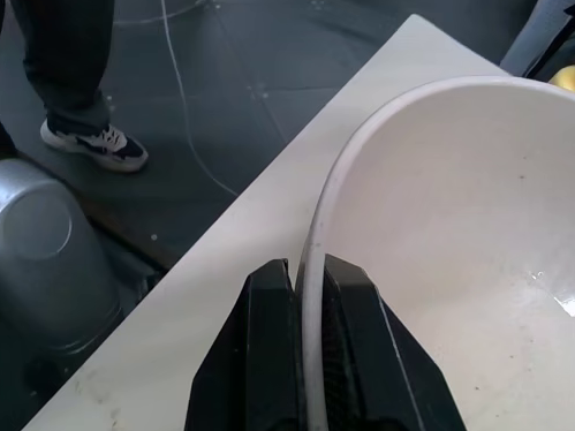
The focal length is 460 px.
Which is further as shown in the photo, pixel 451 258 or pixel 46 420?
pixel 46 420

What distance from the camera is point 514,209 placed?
14.1cm

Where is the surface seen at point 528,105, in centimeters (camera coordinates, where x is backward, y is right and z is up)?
(-12.1, 6.3, 2.9)

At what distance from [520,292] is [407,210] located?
0.163 feet

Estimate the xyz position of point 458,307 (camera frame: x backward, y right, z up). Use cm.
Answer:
(-13.8, 5.2, -2.8)

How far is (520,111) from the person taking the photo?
12.2cm

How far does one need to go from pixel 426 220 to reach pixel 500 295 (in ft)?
0.118

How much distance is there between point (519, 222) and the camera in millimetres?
142

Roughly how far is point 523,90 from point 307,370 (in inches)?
3.65

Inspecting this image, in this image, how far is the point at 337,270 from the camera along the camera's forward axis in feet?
0.259

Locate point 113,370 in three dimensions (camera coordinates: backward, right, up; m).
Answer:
(-0.211, -0.082, -0.073)

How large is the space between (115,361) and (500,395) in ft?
0.550

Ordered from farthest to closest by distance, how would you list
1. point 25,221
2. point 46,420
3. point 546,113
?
point 25,221 > point 46,420 > point 546,113

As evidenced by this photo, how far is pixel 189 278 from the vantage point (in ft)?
0.858

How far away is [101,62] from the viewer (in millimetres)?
910

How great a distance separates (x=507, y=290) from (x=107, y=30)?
0.918m

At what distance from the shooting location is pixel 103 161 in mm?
1075

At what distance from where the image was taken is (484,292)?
0.141 m

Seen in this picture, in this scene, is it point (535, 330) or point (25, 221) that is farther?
point (25, 221)

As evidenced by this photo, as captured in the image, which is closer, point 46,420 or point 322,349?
point 322,349

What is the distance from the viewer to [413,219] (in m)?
0.132

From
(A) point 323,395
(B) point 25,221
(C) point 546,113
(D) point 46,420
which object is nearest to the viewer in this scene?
(A) point 323,395

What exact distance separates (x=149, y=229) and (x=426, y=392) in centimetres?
102.0
